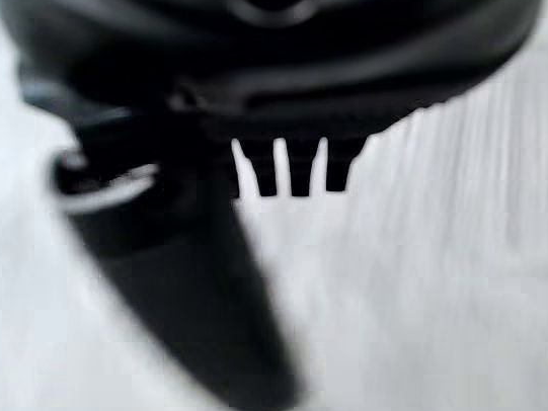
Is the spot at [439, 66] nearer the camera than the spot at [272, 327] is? Yes.
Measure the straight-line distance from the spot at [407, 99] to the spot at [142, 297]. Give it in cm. 7.5 cm.
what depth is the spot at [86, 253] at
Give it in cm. 6.4 cm.
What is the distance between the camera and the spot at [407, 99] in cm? 6.6 cm.
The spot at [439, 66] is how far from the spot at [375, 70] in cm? 1.4 cm.
